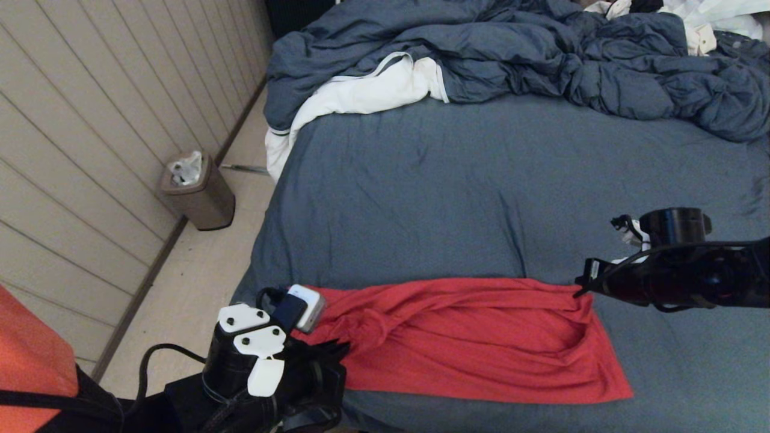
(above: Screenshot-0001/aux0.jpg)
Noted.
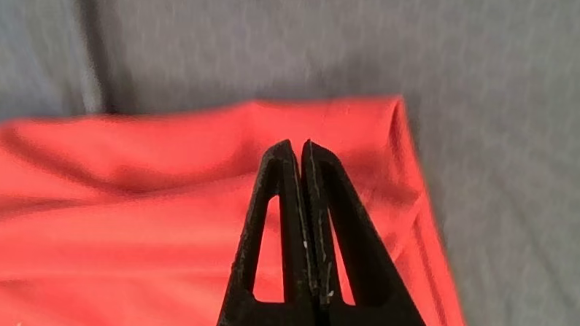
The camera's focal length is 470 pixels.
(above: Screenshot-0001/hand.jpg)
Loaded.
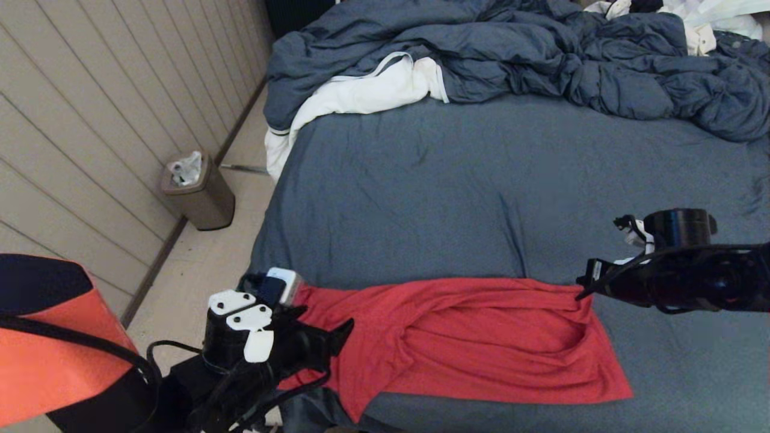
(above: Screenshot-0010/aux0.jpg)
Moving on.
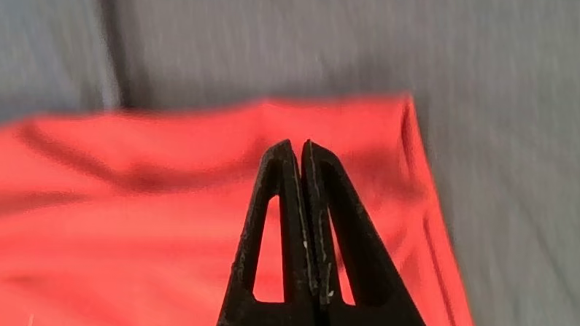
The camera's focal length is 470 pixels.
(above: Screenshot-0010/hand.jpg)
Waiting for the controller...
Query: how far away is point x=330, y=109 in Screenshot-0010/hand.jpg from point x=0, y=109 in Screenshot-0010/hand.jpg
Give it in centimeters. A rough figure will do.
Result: 14
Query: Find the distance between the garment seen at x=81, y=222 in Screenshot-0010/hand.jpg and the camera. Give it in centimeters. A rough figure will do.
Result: 18
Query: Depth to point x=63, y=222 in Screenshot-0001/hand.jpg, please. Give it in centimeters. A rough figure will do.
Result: 18
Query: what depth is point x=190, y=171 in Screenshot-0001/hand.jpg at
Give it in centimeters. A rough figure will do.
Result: 17
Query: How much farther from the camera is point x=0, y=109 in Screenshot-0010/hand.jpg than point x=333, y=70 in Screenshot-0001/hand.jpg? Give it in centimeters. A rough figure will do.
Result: 3
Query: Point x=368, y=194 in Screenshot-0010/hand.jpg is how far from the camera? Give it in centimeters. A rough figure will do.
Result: 16
